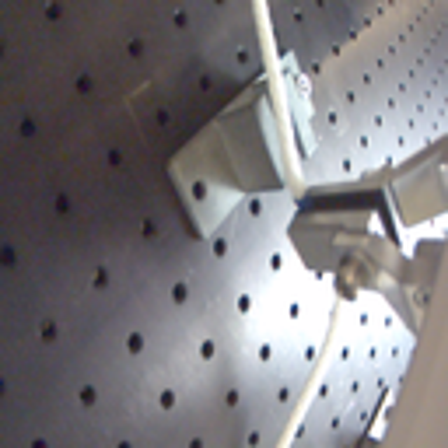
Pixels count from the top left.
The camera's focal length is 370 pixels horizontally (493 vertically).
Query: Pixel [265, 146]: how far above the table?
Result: It's 0.026 meters up.
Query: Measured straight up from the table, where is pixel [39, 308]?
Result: It's 0.000 meters up.
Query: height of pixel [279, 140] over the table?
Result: It's 0.033 meters up.
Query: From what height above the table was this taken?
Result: It's 0.132 meters up.
